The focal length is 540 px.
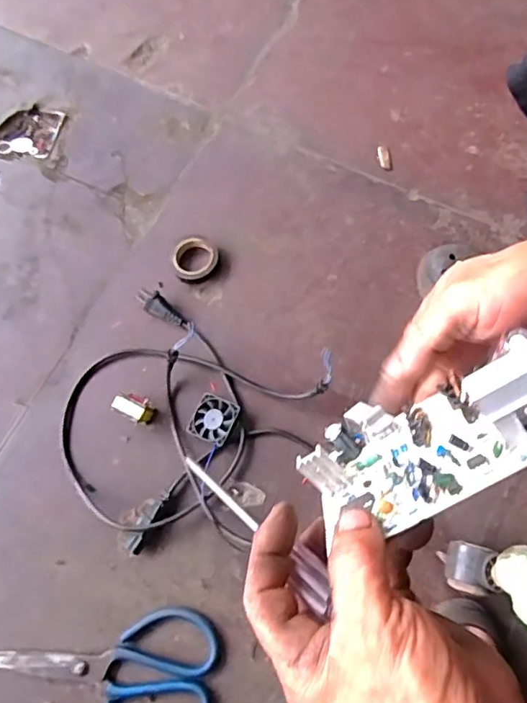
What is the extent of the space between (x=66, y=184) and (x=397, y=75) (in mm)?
505

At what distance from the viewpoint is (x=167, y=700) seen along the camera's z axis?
597 millimetres

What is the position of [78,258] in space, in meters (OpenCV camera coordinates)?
(-0.235, -0.127, 0.745)

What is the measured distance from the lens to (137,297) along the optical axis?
0.700 m

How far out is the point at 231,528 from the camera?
0.615m

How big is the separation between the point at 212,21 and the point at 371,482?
2.651 feet

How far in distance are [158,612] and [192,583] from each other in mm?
42

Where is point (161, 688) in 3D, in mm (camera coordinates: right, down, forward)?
(-93, 329, 599)

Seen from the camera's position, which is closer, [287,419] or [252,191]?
[287,419]

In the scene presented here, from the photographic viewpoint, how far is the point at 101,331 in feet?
2.343

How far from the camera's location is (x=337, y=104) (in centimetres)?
77.0

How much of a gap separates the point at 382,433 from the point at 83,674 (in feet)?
1.554

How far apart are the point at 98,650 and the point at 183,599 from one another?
0.090 meters

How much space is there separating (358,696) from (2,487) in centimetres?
55.6

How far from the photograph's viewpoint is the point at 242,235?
2.401ft

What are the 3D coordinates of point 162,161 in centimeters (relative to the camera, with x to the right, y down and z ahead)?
(-13.7, -27.1, 76.9)

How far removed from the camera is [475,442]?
257 millimetres

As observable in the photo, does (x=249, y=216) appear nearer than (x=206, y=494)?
No

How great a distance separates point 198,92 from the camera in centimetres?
79.5

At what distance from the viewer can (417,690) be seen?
0.669 feet
